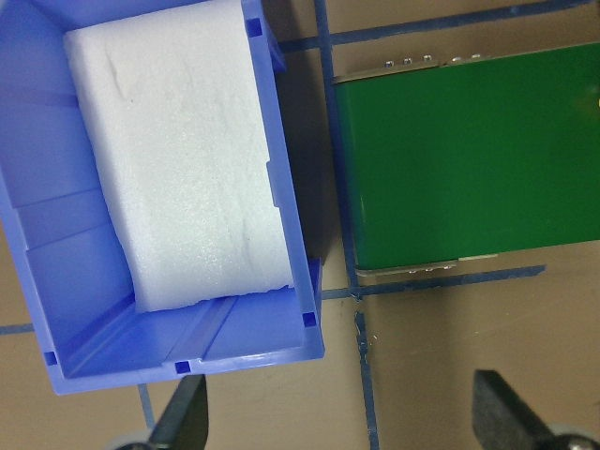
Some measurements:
What is the distance between the spot at (140, 264) and the spot at (215, 313), measured point to point?
A: 12.8cm
B: 8.7cm
B
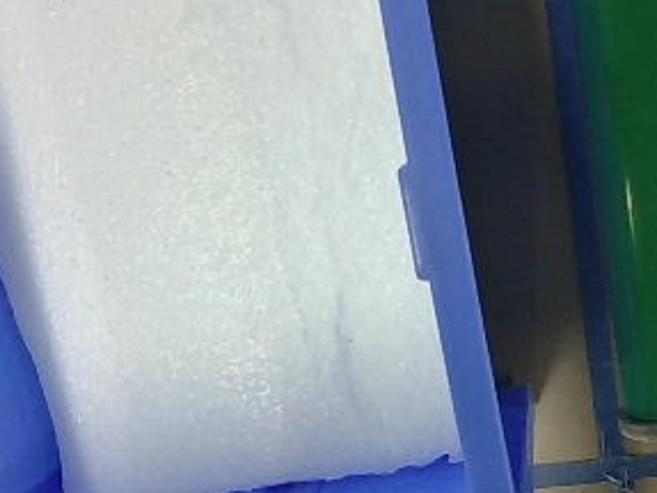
What is the distance between the spot at (19, 163) and the spot at (67, 317), measured point to point?
A: 10.5cm
B: 5.8cm
C: 19.2cm
D: 3.2cm
B
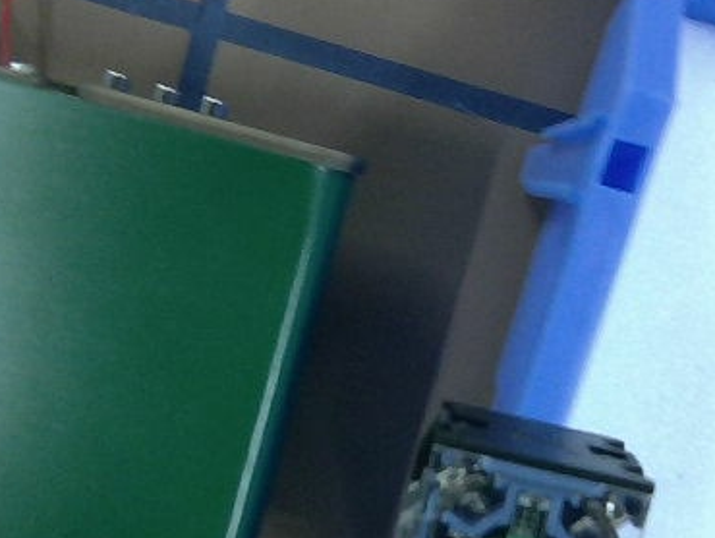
What is the distance between the spot at (16, 320) and the spot at (667, 179), measured point to point?
A: 21.0cm
B: 44.1cm
C: 92.7cm
A
